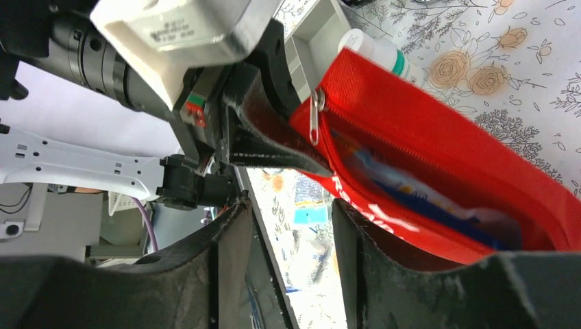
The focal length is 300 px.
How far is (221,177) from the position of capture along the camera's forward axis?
569 millimetres

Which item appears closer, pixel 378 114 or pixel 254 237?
pixel 378 114

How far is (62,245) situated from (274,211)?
2.23 metres

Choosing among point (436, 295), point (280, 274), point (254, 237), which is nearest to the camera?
point (436, 295)

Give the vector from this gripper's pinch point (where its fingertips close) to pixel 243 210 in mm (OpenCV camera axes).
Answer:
(-20, -1, -26)

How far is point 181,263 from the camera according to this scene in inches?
2.72

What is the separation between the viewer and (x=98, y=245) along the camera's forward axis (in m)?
2.21

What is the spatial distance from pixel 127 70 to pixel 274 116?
3.13 inches

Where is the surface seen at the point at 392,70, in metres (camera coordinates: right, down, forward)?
(0.096, -0.094, 0.284)

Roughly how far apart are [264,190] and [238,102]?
0.38 meters

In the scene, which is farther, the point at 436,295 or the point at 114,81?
the point at 114,81

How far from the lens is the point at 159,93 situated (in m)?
0.12

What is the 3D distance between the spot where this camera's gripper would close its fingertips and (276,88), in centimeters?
6.4

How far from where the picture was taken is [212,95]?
0.13 metres

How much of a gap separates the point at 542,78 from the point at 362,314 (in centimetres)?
26.6

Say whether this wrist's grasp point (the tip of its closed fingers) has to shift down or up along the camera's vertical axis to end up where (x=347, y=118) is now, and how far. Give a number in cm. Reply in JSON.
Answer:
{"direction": "up", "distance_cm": 4.3}

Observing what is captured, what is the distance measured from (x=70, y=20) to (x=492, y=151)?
0.727 feet

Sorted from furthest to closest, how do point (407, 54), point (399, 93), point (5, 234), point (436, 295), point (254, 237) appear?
1. point (5, 234)
2. point (254, 237)
3. point (407, 54)
4. point (399, 93)
5. point (436, 295)

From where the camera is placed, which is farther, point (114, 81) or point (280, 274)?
point (280, 274)

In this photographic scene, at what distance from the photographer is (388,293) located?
5.9 centimetres

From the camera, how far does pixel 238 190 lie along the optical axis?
22.28 inches

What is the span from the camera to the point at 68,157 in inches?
15.23

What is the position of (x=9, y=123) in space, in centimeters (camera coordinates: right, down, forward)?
(-59.5, -9.3, 61.5)

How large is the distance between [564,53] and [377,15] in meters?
0.21

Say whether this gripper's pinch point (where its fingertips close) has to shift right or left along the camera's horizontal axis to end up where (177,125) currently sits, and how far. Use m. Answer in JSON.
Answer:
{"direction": "left", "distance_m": 0.058}

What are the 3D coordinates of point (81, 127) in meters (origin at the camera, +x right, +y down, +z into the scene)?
(-0.502, -0.097, 0.696)

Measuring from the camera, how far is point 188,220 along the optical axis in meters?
0.73
